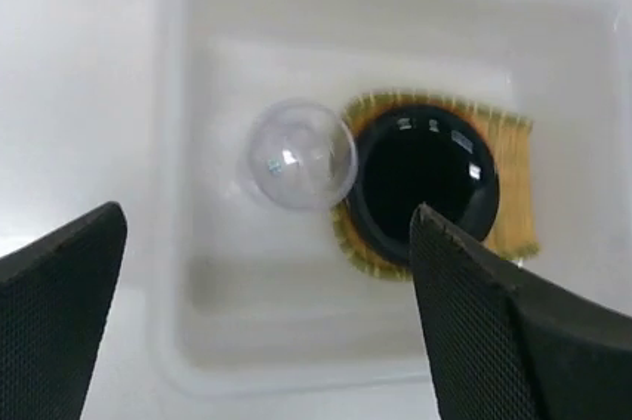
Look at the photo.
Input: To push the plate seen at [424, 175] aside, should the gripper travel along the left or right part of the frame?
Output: right
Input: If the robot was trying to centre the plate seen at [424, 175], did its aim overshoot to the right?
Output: no
